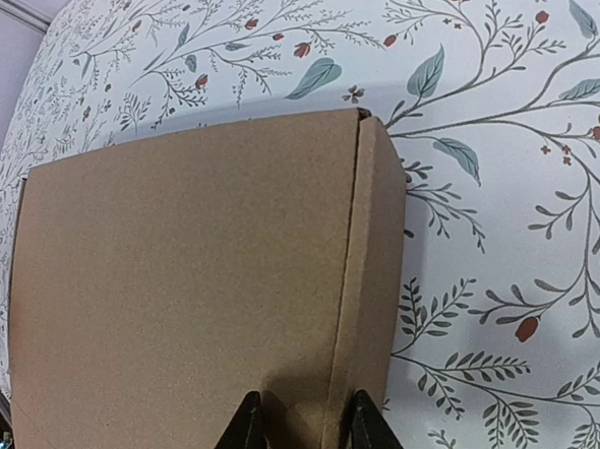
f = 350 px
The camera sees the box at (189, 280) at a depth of 4.4 inches.
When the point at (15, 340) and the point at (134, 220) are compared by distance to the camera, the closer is the point at (134, 220).
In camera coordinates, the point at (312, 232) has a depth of 3.8 inches.
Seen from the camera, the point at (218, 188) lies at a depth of 4.5 inches.
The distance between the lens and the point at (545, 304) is 4.4 inches.
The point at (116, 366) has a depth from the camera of 4.8 inches.
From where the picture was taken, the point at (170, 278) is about 4.6 inches away.
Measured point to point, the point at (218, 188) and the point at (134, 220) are 1.8 inches apart.
